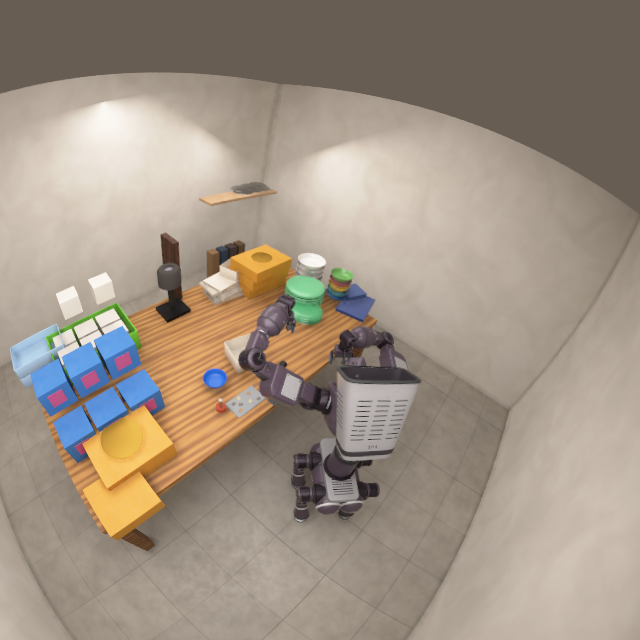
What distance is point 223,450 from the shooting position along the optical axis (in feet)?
7.209

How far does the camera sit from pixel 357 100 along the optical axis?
2714mm

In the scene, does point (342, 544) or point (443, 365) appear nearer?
point (342, 544)

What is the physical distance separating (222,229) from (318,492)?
3526 millimetres

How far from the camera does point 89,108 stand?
1.705 m

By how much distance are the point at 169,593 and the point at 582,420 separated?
2.902m

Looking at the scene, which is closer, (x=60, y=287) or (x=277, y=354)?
(x=277, y=354)

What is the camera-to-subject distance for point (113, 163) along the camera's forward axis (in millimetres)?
2241

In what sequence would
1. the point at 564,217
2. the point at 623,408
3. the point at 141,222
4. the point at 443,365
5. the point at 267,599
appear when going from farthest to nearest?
the point at 443,365
the point at 141,222
the point at 564,217
the point at 267,599
the point at 623,408

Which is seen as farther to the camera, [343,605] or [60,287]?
[60,287]

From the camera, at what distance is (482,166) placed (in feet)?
7.554

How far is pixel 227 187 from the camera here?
360.1 centimetres

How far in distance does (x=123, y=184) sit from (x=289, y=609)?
3.888 m

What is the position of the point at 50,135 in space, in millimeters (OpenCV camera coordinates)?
(-2327, -1593, 1554)

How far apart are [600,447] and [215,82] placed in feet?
14.741

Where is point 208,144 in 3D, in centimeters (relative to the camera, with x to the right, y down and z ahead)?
(-129.7, -204.2, 299.5)

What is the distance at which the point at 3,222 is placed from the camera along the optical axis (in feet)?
5.121

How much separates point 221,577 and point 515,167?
3.937 m

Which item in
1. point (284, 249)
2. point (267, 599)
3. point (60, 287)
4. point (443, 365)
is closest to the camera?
point (267, 599)

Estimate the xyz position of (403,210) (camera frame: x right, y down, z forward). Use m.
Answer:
(0.881, -1.156, 3.009)

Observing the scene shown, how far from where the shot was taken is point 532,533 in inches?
44.64

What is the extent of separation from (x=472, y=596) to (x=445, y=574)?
574 mm

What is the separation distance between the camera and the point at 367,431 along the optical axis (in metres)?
1.236
